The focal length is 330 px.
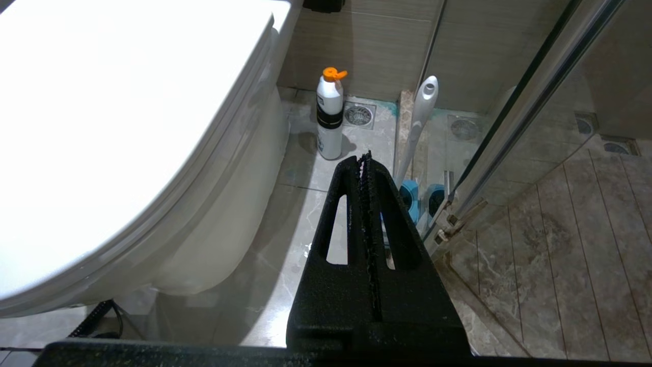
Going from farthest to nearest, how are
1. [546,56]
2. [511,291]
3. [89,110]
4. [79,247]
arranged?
[511,291]
[89,110]
[79,247]
[546,56]

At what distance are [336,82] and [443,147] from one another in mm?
263

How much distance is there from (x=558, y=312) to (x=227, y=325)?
0.59 meters

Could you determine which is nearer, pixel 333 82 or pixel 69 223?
pixel 69 223

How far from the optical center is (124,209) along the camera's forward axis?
0.29m

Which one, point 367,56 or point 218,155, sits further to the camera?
point 367,56

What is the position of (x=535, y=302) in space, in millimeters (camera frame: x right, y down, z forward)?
(375, 215, 592)

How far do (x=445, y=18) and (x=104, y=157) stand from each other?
67.2cm

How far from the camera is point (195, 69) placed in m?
0.39

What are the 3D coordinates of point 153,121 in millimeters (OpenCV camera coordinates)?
(-183, -64, 346)

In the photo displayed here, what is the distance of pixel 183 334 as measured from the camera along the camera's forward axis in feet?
1.89

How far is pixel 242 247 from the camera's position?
25.07 inches

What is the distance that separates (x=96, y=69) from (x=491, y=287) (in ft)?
2.27

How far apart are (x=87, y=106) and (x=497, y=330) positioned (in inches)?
26.86

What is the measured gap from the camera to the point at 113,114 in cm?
35.0

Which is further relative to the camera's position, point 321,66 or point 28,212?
point 321,66

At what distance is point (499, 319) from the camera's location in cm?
58.1

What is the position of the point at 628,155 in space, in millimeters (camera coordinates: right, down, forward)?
(735, -67, 805)

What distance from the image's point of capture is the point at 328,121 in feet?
2.27

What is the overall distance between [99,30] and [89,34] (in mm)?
12

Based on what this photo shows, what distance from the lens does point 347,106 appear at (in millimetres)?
914

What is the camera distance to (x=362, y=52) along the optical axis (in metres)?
0.84

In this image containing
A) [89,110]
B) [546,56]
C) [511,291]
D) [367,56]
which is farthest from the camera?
[367,56]
